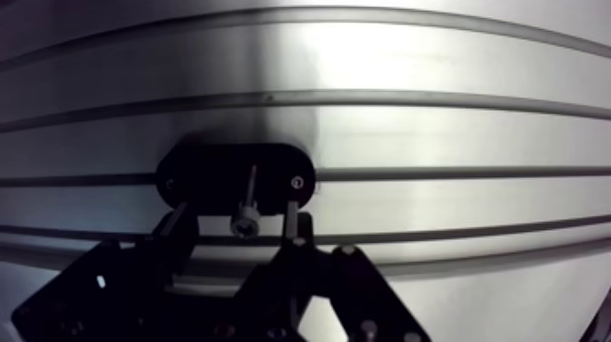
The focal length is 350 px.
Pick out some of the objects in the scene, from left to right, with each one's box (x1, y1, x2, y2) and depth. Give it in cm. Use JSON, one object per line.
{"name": "metal hex socket bolt", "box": [231, 206, 260, 238], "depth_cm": 17.9}
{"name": "metal hex socket bolt", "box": [291, 176, 305, 189], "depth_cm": 21.5}

